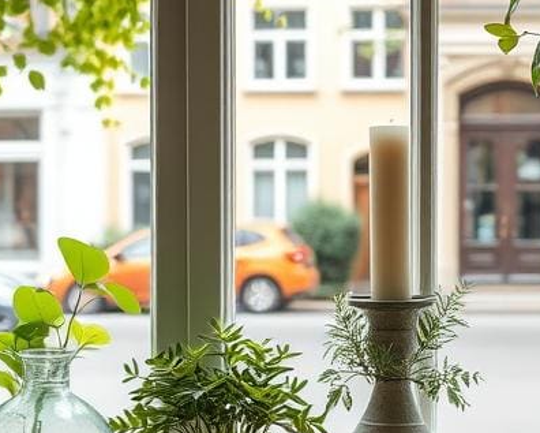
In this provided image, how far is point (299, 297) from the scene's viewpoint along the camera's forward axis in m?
1.91

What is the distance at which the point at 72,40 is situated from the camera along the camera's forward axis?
6.41 ft

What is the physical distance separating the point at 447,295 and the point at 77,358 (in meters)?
0.54

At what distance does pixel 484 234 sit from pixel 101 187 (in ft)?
2.05

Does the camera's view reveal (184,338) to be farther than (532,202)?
No

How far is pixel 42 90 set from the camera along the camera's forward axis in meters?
1.96

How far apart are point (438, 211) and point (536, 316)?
0.71 ft

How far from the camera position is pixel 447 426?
196 cm

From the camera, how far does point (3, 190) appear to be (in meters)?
1.96

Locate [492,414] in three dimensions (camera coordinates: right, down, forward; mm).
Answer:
(315, 280, 1942)

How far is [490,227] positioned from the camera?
2258mm

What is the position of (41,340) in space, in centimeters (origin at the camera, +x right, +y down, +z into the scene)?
(-32, 17, 186)

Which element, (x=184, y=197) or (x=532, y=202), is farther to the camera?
(x=532, y=202)

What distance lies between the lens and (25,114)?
1958 mm

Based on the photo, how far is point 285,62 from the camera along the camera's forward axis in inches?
76.3

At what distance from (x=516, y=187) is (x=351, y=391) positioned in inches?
19.7

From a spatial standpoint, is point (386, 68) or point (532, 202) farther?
point (532, 202)

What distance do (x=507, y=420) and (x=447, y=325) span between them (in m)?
0.22

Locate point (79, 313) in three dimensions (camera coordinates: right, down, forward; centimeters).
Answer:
(-27, 14, 192)

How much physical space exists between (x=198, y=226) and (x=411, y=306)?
334 mm

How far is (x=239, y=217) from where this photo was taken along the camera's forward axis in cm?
193
